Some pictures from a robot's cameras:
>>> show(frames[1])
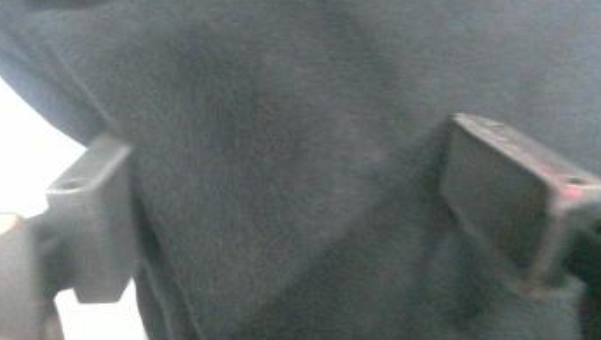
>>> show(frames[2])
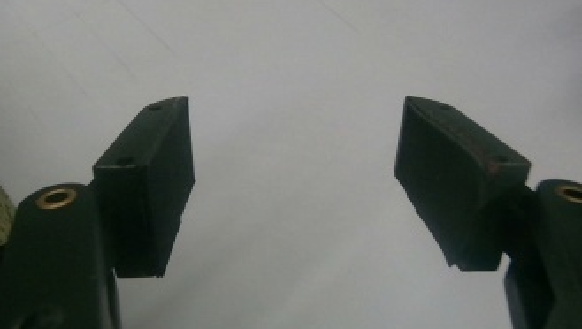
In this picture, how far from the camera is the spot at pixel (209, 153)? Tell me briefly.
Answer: I'd say 22.1 cm.
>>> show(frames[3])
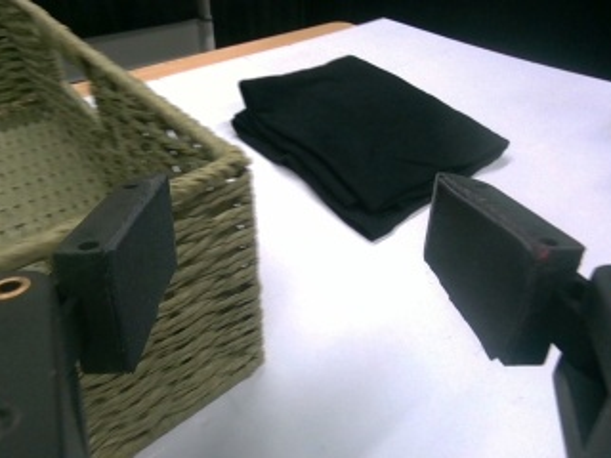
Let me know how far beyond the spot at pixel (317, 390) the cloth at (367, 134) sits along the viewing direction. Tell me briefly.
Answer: Approximately 15.3 cm.
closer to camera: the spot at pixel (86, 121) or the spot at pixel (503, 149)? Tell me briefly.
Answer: The spot at pixel (86, 121).
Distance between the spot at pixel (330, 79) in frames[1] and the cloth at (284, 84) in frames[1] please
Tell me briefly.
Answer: Estimated: 1.2 cm.
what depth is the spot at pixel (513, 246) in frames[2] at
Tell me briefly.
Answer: 7.8 cm from the camera.
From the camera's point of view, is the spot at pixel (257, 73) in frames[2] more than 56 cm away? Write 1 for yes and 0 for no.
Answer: 0
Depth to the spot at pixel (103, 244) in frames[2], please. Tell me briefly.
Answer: About 6.5 cm from the camera.
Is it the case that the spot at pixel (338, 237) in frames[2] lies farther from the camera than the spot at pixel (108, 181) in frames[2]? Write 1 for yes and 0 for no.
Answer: 1
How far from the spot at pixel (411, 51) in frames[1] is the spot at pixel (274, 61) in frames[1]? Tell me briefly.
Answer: Somewhere around 3.9 cm.
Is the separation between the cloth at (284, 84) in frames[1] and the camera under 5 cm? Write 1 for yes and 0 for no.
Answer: 0
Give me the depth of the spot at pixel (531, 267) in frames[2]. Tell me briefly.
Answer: 7.2 cm.
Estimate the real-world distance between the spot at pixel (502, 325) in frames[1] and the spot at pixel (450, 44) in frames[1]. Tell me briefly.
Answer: Roughly 7.9 cm in a straight line.
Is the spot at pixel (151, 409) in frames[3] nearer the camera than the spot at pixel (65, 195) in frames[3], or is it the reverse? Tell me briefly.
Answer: The spot at pixel (151, 409) in frames[3] is closest.
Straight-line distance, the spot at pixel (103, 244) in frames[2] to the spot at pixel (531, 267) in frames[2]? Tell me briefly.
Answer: 7.7 cm
